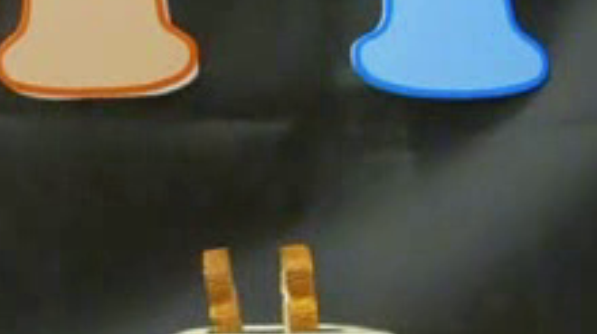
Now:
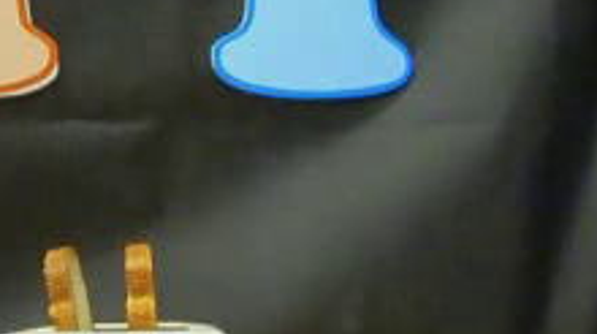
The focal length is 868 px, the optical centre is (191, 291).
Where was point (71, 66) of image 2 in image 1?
[212, 65]
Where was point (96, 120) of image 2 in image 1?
[236, 120]
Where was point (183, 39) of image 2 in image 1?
[321, 37]
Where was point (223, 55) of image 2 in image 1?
[364, 54]
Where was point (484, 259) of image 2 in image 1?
out of view
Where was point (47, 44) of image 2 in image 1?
[187, 43]
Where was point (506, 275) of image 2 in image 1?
out of view
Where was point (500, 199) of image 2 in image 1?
out of view
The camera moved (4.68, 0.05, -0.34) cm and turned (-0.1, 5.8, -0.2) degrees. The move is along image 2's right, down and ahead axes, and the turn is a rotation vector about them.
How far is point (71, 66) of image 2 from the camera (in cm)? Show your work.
Same point in image 1: (212, 65)
Lens distortion: too large to triangulate
Depth: about 68.3 cm
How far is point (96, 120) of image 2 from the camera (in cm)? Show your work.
Same point in image 1: (236, 120)
Lens distortion: too large to triangulate
Depth: about 69.4 cm
